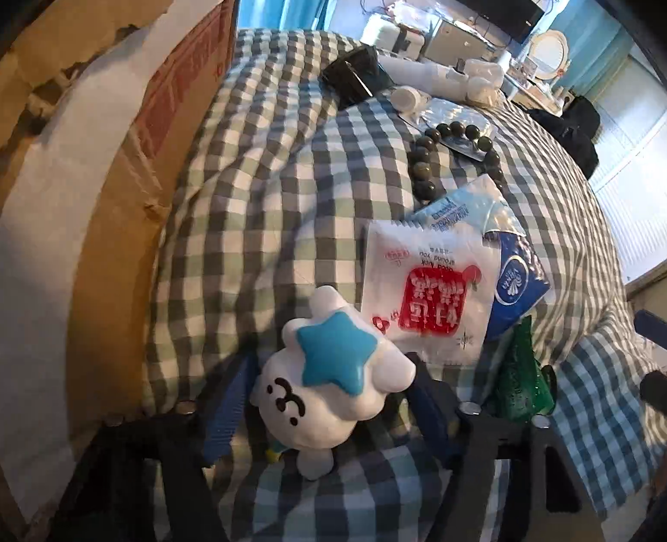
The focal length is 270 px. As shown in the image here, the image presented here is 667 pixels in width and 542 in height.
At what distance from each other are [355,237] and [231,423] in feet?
0.318

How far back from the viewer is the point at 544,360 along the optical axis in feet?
0.439

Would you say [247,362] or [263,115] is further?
[263,115]

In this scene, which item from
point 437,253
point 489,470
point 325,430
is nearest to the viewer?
point 489,470

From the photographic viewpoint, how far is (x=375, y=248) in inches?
4.90

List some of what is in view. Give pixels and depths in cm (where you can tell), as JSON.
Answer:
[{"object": "checked bedcover", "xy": [271, 187], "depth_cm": 13.7}, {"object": "blue star", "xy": [335, 381], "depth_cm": 8.5}, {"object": "red label", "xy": [430, 290], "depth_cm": 12.1}, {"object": "white bottle", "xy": [407, 96], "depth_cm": 16.6}, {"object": "dark bead bracelet", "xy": [426, 165]}, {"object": "blue tissue pack", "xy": [517, 282], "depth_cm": 12.0}]

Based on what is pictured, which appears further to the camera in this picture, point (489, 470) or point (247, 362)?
point (247, 362)

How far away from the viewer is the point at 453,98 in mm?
230

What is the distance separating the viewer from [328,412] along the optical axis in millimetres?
85

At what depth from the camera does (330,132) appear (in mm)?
166

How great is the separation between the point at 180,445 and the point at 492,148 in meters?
0.240

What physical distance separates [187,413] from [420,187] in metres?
0.157

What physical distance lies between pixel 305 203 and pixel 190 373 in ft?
0.332

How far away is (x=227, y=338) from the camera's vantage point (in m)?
0.105

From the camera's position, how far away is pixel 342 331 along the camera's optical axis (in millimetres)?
91

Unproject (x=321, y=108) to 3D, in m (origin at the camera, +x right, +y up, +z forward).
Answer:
(-0.009, 0.135, 0.189)

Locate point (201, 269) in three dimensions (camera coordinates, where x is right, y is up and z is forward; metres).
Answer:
(-0.061, 0.002, 0.112)

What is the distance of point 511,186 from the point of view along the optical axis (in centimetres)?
15.6
